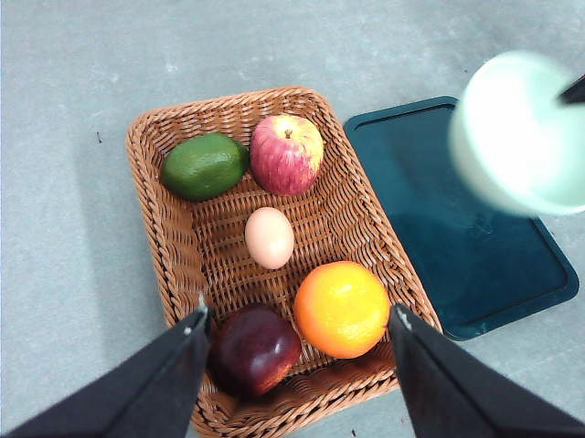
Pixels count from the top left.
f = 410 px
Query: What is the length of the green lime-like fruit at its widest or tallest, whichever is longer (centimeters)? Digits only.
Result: 8.1
